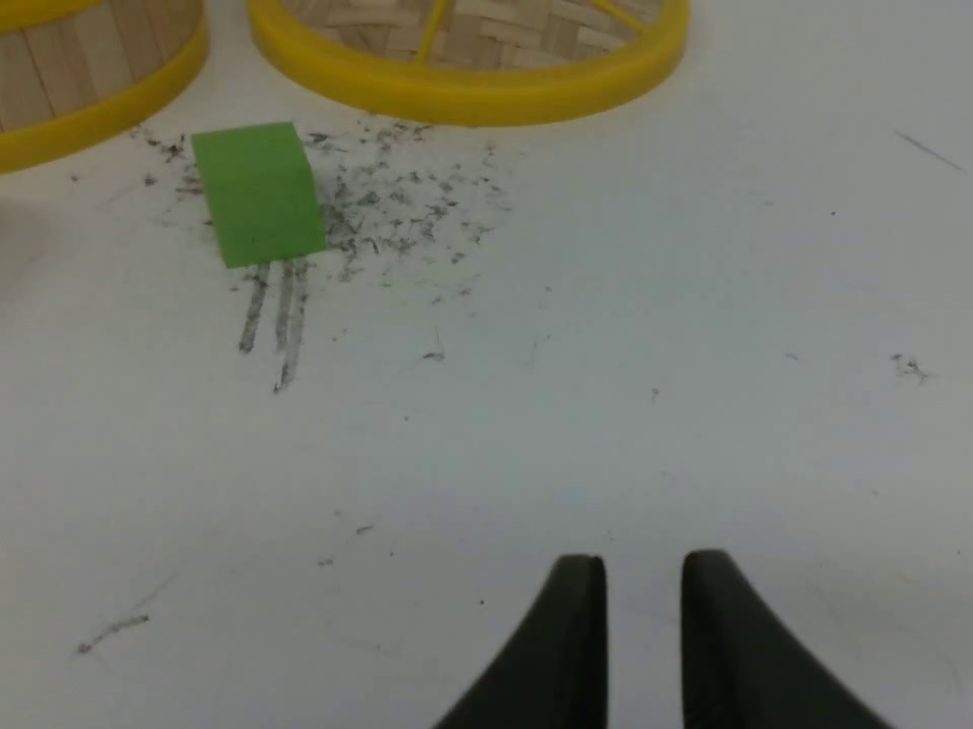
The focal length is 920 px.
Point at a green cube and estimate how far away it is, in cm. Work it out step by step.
Pixel: (257, 176)
Edge pixels: (244, 127), (277, 259)
Size in the image = sqrt((277 - 244)^2 + (259 - 127)^2) = 136 px
True size ≈ 4.6 cm
Depth = focal length * true size / size in the image = 920 * 4.6 / 136 = 31.1 cm
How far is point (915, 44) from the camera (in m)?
0.50
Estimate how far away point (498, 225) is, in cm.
35.7
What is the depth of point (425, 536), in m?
0.25
